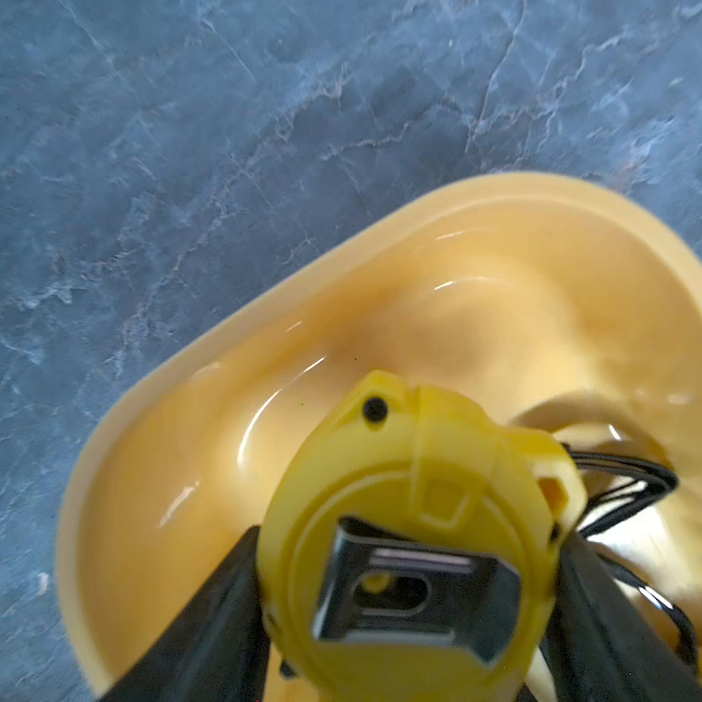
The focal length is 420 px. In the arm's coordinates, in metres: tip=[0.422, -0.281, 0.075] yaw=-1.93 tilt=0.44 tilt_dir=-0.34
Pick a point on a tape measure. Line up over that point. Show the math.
Tape measure: pixel (409, 460)
Spot straight below the gripper: (403, 554)
Gap right in the picture ≈ 0.002 m
Gap up in the picture ≈ 0.027 m
Picture right, in the arm's axes = (cos(yaw), sin(yaw)) = (cos(-1.93), sin(-1.93)) = (-0.352, -0.936)
Picture up, in the arm's axes = (-sin(yaw), cos(yaw)) = (0.936, -0.352)
Move = gap right × picture right + gap up × picture up = 0.002 × (-0.352, -0.936) + 0.027 × (0.936, -0.352) = (0.025, -0.011) m
Target = tip + move = (0.422, -0.281) + (0.025, -0.011) = (0.447, -0.292) m
Distance to move = √(0.025² + (-0.011)²) = 0.027 m
Already lined up (within 0.02 m)? 0.027 ≥ 0.02, so no
